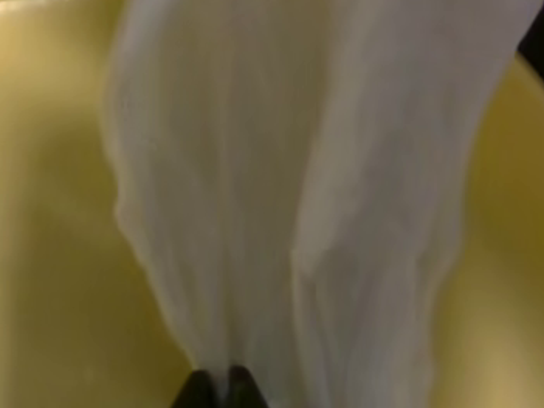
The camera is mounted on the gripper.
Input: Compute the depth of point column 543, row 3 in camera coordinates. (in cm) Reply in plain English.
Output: The estimated depth of point column 543, row 3 from the camera is 10.7 centimetres.
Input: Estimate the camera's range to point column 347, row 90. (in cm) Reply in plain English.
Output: Looking through the camera, point column 347, row 90 is about 10.2 centimetres away.
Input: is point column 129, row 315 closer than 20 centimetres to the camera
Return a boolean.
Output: True
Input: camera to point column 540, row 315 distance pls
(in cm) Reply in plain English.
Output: Point column 540, row 315 lies at roughly 10.0 centimetres from the camera.
